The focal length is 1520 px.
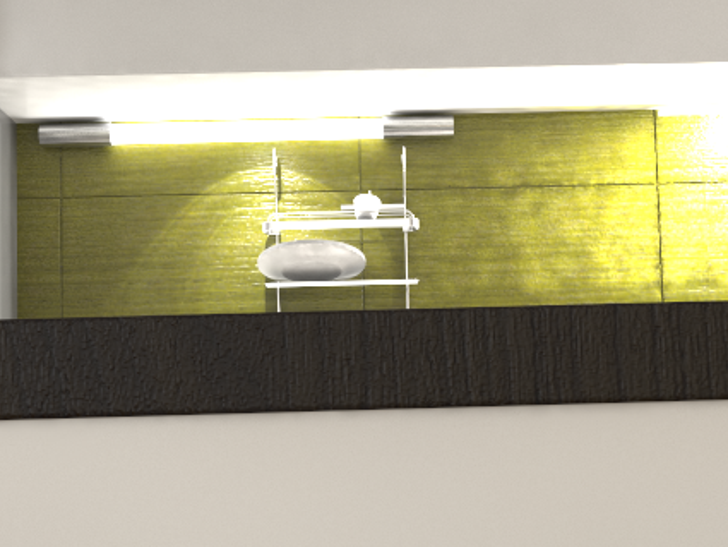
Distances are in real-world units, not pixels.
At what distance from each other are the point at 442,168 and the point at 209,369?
1884 mm

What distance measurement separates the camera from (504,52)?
235 centimetres

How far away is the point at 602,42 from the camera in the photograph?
235cm

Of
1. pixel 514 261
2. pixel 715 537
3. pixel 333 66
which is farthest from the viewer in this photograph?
pixel 514 261

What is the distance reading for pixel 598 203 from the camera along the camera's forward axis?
266cm

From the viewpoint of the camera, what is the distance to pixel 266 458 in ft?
2.65

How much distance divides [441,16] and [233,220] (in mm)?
552

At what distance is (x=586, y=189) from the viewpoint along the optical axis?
2662 millimetres

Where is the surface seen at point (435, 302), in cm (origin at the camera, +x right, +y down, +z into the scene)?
(13, 5, 264)

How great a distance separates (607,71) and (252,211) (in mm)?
672

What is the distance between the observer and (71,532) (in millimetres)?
805

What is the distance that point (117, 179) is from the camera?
2666 mm

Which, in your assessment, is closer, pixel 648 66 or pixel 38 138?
pixel 648 66

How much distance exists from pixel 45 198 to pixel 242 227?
346 mm

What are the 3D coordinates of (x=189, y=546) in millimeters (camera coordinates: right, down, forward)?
(-92, 144, 804)

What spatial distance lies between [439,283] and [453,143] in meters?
0.25

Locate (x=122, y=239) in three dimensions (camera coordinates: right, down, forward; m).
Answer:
(-0.42, -0.06, 2.65)

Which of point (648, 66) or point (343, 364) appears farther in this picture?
point (648, 66)

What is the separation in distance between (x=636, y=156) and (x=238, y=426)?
6.42 ft

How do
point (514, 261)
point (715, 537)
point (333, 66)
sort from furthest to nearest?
point (514, 261)
point (333, 66)
point (715, 537)

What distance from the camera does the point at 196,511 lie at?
2.65ft

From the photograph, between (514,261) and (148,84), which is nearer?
(148,84)

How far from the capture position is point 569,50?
2349mm
